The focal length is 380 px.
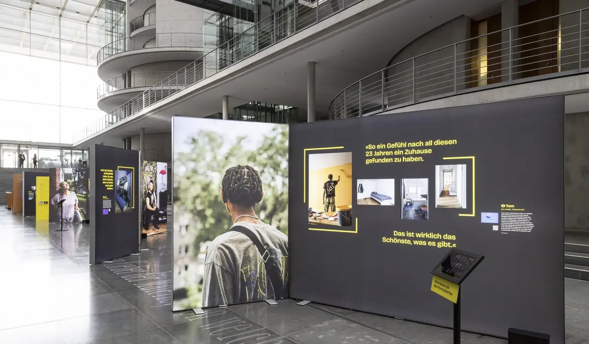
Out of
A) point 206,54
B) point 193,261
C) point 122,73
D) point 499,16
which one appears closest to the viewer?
point 193,261

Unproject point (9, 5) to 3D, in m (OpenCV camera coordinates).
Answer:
(-29.41, -17.12, 39.00)

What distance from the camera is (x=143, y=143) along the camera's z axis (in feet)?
102

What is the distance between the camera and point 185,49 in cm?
2877

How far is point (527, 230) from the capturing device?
4.45 m

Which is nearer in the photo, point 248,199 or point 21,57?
point 248,199

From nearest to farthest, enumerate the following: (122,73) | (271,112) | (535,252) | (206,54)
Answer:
(535,252) < (206,54) < (271,112) < (122,73)

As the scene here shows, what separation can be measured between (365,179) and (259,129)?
72.4 inches

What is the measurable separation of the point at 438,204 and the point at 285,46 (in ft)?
32.8

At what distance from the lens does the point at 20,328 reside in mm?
4863

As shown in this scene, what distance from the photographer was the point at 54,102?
4028cm

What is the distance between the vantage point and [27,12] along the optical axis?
133 ft

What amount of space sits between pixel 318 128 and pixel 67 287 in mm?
5322

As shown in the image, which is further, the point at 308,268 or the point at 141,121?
the point at 141,121

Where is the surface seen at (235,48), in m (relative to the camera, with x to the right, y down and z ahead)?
(-2.70, -5.64, 17.30)

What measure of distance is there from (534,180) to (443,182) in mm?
1002

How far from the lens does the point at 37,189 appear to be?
19984mm

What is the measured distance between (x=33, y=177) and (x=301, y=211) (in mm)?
22286

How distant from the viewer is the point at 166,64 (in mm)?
30812

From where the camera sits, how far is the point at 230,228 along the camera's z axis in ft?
19.0

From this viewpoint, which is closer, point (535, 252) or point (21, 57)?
point (535, 252)

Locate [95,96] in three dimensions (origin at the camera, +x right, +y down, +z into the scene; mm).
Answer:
(-22660, -8634, 43094)

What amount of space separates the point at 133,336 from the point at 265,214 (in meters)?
2.42
